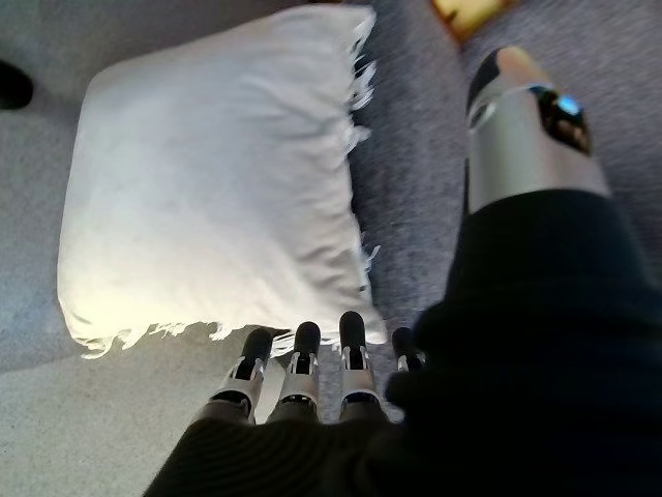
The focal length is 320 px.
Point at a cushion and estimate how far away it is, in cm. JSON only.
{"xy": [206, 197], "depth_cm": 27.9}
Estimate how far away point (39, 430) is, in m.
0.361
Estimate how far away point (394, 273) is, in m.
0.311
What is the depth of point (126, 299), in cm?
35.3
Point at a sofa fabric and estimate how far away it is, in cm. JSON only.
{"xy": [414, 186], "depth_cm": 33.4}
